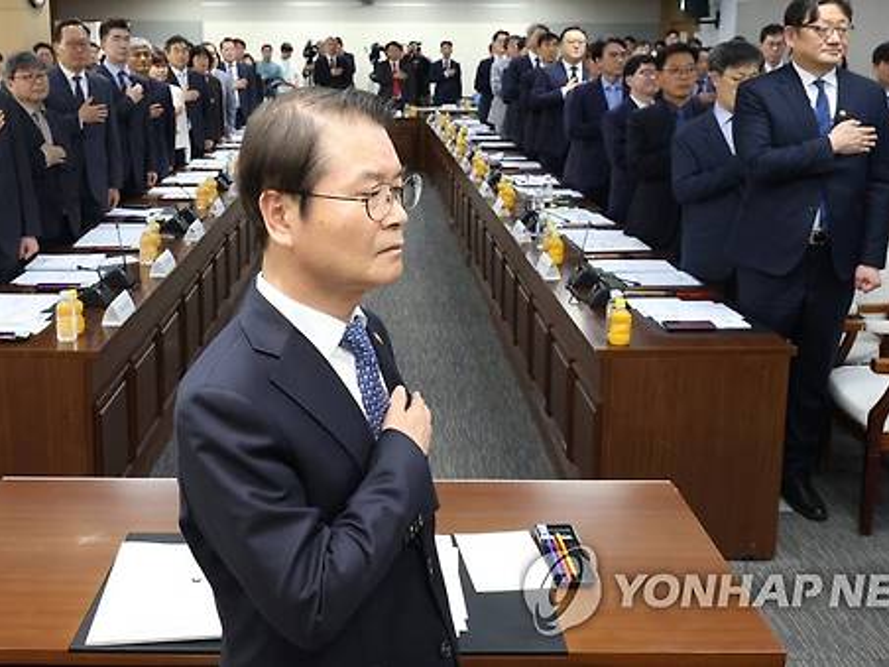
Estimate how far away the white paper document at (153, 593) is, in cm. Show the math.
Opposite edges: (86, 634), (222, 633)
Real size: about 19.1 cm
Size in pixels = sqrt((222 - 86)^2 + (634 - 633)^2) = 136 px
Focal length: about 1150 px
Distance = focal length * real size / size in pixels = 1150 * 19.1 / 136 = 161.5 cm
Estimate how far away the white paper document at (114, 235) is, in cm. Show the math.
Opposite edges: (75, 243), (140, 242)
Real size: about 27.6 cm
Size in pixels = sqrt((140 - 75)^2 + (243 - 242)^2) = 65 px
Distance = focal length * real size / size in pixels = 1150 * 27.6 / 65 = 488.3 cm
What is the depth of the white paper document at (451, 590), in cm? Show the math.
Opposite edges: (443, 534), (464, 632)
Real size: about 14.6 cm
Size in pixels = sqrt((464 - 443)^2 + (632 - 534)^2) = 100 px
Distance = focal length * real size / size in pixels = 1150 * 14.6 / 100 = 167.9 cm
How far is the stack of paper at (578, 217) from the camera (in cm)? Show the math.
Opposite edges: (544, 217), (614, 222)
Real size: about 33.3 cm
Size in pixels = sqrt((614 - 544)^2 + (222 - 217)^2) = 70 px
Distance = focal length * real size / size in pixels = 1150 * 33.3 / 70 = 547.1 cm
